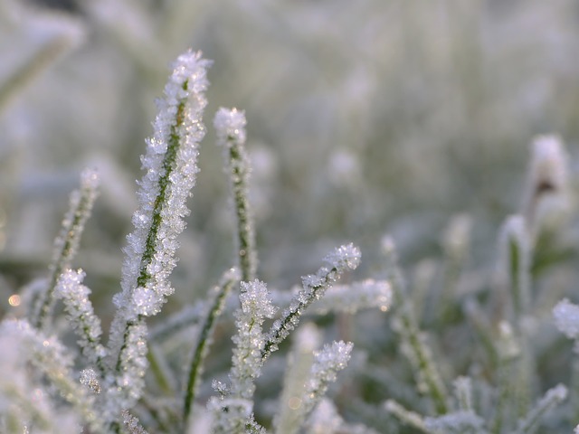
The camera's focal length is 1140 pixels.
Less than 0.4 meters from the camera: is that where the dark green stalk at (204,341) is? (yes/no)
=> yes
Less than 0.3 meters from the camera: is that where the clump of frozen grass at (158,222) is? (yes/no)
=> yes
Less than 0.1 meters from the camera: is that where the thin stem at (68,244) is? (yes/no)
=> no
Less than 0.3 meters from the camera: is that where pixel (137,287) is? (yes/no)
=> yes
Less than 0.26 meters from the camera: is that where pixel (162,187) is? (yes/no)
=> yes
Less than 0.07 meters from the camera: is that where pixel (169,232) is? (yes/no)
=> no
